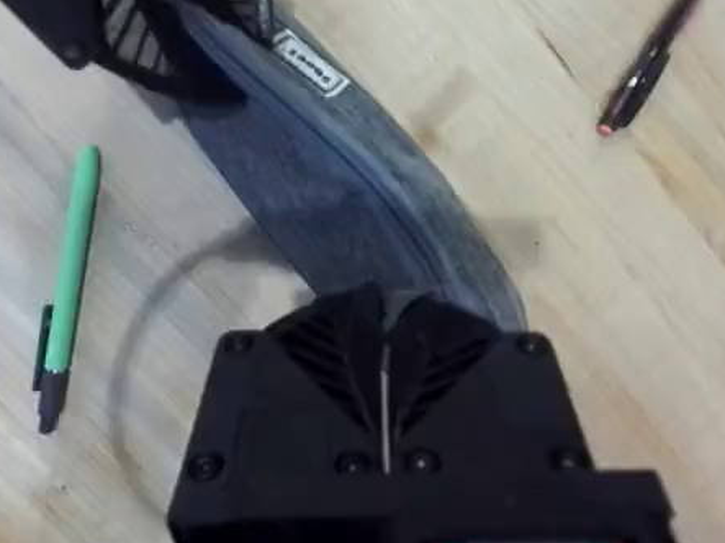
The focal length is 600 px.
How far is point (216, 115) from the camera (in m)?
0.257
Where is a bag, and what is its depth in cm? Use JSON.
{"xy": [339, 201], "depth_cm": 23.9}
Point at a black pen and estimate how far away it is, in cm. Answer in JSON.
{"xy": [655, 53], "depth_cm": 32.4}
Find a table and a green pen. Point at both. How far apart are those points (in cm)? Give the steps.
Table: at (701, 300), depth ≈ 34.5 cm
Green pen: at (69, 283), depth ≈ 29.5 cm
Difference in the image plane ≈ 33.8 cm
Depth difference = 34.5 - 29.5 = 5.0 cm
Distance = sqrt(difference in the image plane^2 + depth difference^2) = sqrt(33.8^2 + 5.0^2) = 34.2 cm
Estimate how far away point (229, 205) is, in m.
0.310
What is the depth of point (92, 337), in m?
0.306
